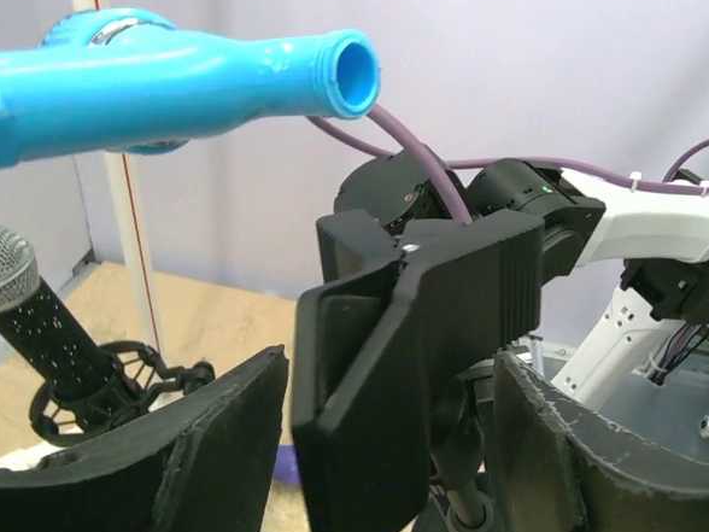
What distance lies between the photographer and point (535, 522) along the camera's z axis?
8.7 cm

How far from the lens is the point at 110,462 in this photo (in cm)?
7.4

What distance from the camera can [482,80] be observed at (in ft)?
2.260

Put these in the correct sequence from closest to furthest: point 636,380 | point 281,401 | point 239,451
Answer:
1. point 239,451
2. point 281,401
3. point 636,380

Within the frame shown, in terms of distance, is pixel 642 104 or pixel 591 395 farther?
pixel 642 104

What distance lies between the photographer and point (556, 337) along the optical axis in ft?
2.972

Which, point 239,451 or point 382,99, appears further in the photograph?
point 382,99

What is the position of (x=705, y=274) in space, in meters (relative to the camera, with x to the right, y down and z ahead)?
(0.319, 0.007, 0.433)

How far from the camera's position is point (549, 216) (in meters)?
0.312

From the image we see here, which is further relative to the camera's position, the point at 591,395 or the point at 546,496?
the point at 591,395

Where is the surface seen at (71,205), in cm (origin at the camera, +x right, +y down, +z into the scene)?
(-46.7, -10.0, 92.4)

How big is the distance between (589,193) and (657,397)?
0.649 m

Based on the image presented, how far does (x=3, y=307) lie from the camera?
1.132ft

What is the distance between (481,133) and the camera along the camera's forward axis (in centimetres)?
72.9

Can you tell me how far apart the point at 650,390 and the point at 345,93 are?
91.2cm

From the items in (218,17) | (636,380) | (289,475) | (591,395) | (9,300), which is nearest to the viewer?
(9,300)

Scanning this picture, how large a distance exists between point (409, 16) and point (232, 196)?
403 mm

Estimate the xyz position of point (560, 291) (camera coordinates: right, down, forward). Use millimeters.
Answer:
(352, 43, 850)

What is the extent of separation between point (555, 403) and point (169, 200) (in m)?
0.899

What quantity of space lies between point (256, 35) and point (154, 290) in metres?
0.367

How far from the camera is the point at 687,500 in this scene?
0.039 m

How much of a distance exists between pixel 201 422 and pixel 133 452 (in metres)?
0.014

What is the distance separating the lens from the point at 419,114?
73.5 centimetres
